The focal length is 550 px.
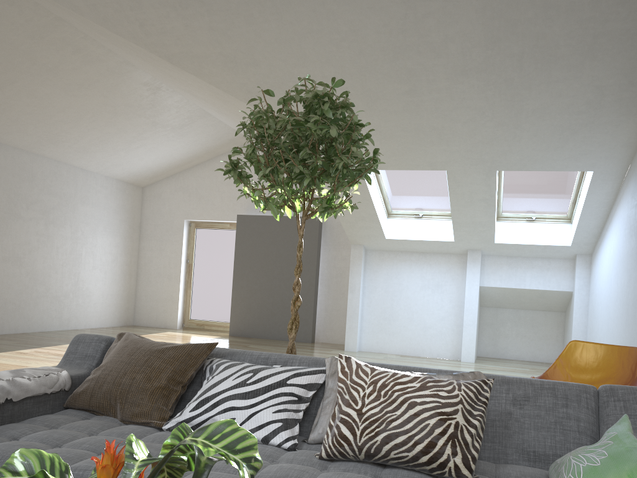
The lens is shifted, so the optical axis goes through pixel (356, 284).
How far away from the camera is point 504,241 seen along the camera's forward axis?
26.5 feet

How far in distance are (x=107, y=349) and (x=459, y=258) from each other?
672 centimetres

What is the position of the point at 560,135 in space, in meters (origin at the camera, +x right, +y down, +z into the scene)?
(2.12, -1.55, 5.74)

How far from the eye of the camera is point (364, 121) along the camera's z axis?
600 cm

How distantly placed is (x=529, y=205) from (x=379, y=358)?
3.05 m

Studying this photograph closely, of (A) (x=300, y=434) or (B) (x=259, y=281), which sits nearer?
(A) (x=300, y=434)

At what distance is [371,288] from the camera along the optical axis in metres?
8.98

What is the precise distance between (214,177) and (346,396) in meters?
9.54

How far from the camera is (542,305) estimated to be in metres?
8.90

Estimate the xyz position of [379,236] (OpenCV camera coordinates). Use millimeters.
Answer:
(345, -748, 8491)

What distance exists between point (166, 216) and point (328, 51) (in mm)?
6826

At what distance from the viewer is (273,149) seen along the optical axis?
2664 mm

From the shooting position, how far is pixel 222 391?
81.4 inches

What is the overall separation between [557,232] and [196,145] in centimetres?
637

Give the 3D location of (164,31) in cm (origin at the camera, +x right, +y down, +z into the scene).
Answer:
(-182, -240, 523)

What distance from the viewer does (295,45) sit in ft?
16.9

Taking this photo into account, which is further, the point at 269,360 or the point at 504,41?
the point at 504,41

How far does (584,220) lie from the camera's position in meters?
7.17

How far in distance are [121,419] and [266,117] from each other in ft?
4.83

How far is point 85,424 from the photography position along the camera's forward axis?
2061mm

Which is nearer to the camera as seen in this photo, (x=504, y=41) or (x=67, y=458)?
(x=67, y=458)

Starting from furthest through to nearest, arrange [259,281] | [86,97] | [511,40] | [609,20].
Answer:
1. [259,281]
2. [86,97]
3. [511,40]
4. [609,20]

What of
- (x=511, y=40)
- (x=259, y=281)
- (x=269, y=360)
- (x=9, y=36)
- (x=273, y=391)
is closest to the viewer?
(x=273, y=391)
